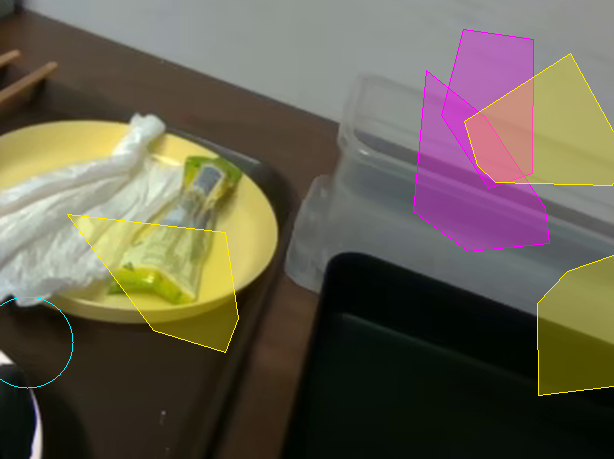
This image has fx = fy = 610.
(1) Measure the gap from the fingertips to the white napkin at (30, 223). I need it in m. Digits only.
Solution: 0.255
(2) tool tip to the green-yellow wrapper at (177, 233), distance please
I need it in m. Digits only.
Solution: 0.264
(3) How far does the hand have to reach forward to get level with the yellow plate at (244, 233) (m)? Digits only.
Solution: 0.271
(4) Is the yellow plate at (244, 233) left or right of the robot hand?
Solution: left
